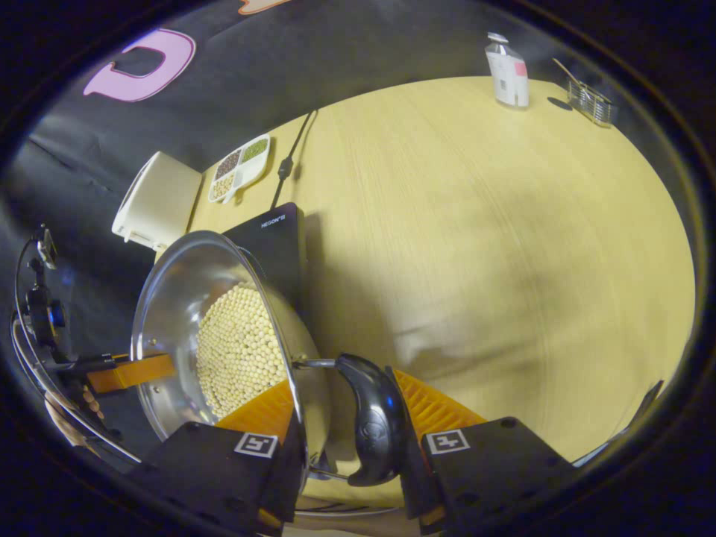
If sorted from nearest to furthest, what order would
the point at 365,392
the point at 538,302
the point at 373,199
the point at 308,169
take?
the point at 365,392, the point at 538,302, the point at 373,199, the point at 308,169

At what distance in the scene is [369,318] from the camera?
8.70 inches

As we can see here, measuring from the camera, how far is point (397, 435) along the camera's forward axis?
0.08m

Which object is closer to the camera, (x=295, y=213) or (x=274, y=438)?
(x=274, y=438)

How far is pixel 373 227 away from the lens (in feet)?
0.82

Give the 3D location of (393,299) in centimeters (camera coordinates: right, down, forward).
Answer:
(3.3, 3.2, 21.9)

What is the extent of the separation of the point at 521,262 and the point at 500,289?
0.04 meters

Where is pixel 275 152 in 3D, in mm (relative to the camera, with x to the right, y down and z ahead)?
(-144, -237, 364)

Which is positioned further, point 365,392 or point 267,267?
point 267,267

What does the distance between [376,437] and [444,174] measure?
10.75 inches

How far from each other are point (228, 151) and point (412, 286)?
500mm

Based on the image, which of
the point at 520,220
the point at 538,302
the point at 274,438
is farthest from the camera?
the point at 520,220

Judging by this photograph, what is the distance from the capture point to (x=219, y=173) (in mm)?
391

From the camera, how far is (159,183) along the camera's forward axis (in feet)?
1.06

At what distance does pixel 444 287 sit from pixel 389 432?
0.15 m

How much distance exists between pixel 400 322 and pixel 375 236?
10.1 cm

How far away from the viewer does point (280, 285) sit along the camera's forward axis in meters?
0.20

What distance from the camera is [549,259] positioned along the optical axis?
6.84 inches

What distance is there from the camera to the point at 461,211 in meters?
0.22

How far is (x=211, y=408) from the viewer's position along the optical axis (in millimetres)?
188

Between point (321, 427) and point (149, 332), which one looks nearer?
point (321, 427)

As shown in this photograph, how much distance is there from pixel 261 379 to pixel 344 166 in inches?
11.62

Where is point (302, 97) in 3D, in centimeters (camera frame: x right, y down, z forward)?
(-9.8, -36.9, 33.2)
